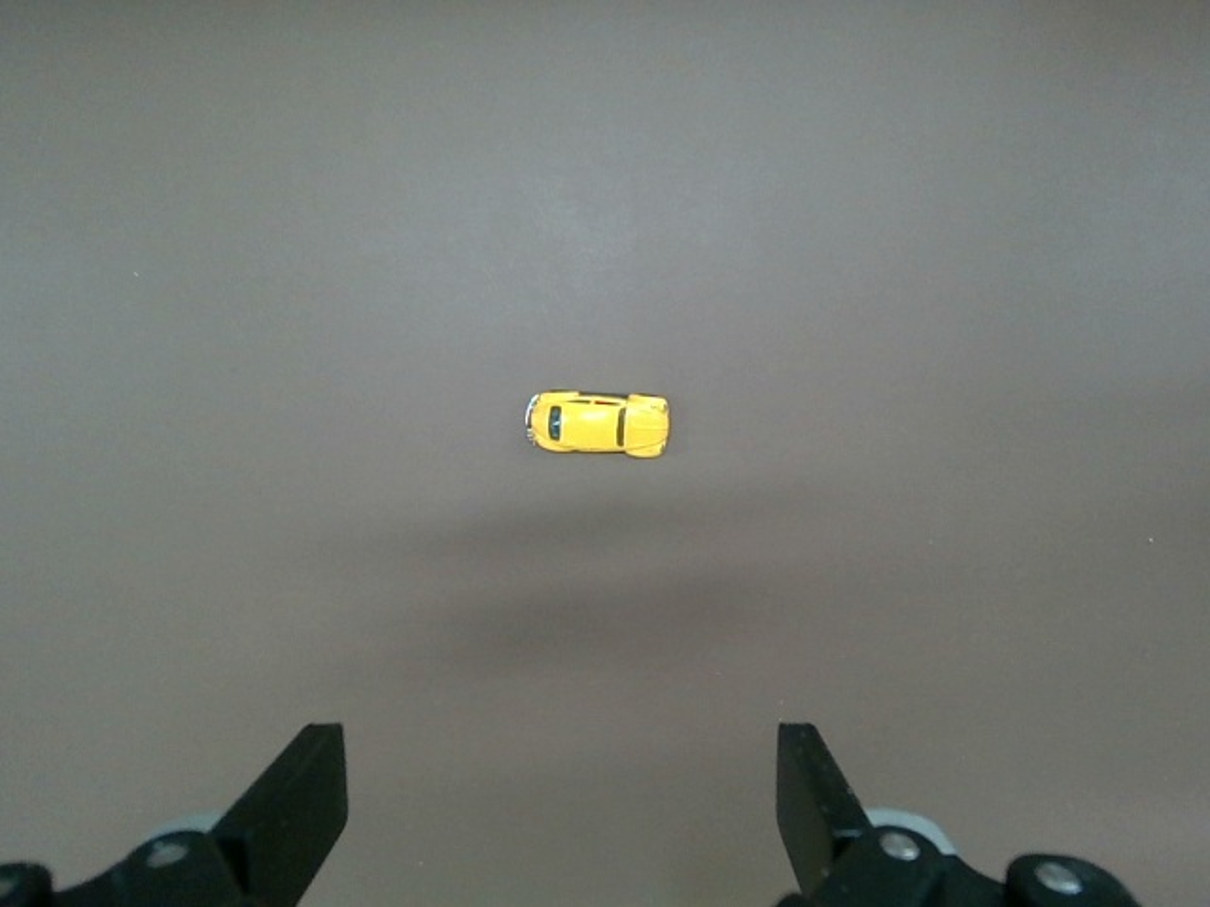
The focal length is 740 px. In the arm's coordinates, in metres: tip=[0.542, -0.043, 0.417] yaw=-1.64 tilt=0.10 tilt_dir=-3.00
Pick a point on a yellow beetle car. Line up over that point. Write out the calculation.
Yellow beetle car: at (564, 420)
Spot straight below the gripper: (587, 449)
Gap right in the image: about -0.017 m
Gap up in the image: about 0.023 m
Image right, in the arm's axes = (cos(yaw), sin(yaw)) = (cos(-1.64), sin(-1.64)) = (-0.069, -0.998)
Image up, in the arm's axes = (-sin(yaw), cos(yaw)) = (0.998, -0.069)
Move = gap right * image right + gap up * image up = -0.017 * (-0.069, -0.998) + 0.023 * (0.998, -0.069) = (0.024, 0.015) m
Target = tip + move = (0.542, -0.043) + (0.024, 0.015) = (0.566, -0.028) m
Distance to move = sqrt(0.024^2 + 0.015^2) = 0.028 m
Lined up already (within 0.02 m)? 0.028 >= 0.02, so no
